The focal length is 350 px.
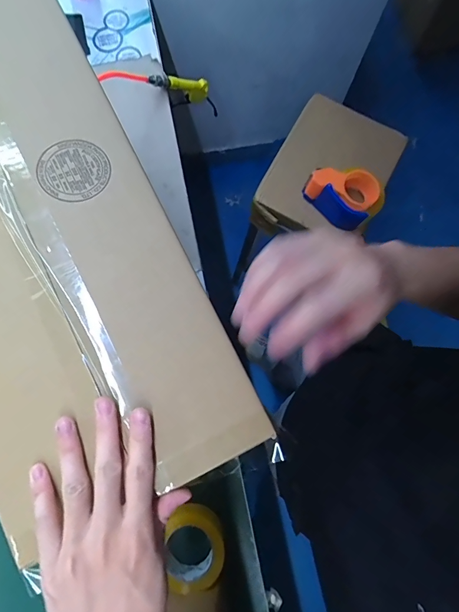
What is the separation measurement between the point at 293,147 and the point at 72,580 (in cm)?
78.0

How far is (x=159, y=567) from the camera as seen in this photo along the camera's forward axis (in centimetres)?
23.2

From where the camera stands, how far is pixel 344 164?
0.980m

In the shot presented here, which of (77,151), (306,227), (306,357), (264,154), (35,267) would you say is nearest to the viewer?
(306,357)

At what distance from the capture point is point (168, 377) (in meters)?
0.295

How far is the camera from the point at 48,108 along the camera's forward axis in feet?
1.049

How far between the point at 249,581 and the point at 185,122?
55.22 inches

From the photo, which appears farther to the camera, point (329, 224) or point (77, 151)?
point (329, 224)

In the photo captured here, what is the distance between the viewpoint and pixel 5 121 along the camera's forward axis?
0.309 m

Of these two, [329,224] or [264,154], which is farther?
[264,154]

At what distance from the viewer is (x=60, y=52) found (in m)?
0.335

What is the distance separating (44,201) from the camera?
0.299 metres

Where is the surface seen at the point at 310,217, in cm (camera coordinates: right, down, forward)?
(17.8, -19.3, 77.6)

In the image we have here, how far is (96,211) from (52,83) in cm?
13.6

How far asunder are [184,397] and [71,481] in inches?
3.94

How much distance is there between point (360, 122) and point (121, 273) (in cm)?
77.5

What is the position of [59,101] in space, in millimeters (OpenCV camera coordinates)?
(-156, -187, 323)

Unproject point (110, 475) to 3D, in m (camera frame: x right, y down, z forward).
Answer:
(-0.084, 0.119, 0.244)

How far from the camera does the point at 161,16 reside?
1259 mm

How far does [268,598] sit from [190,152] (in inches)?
56.69

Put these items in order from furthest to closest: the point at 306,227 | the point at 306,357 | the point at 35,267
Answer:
the point at 306,227 > the point at 35,267 > the point at 306,357

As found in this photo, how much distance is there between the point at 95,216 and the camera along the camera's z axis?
0.988 feet

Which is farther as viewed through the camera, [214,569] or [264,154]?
[264,154]
